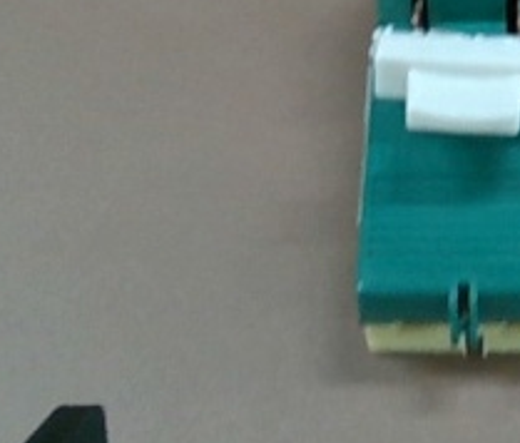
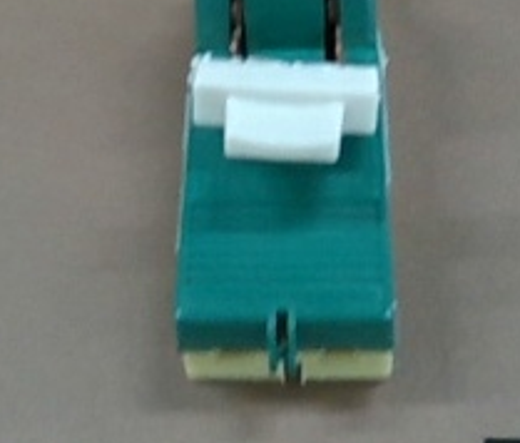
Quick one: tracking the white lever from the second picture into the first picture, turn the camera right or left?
right
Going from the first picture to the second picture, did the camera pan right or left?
right
